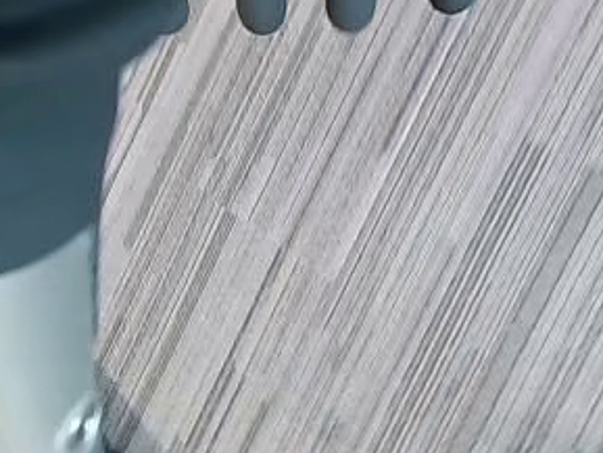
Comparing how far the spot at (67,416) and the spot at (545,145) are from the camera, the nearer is the spot at (67,416).
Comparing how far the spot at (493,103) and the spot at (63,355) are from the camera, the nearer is the spot at (63,355).
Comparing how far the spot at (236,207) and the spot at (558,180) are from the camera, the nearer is the spot at (558,180).
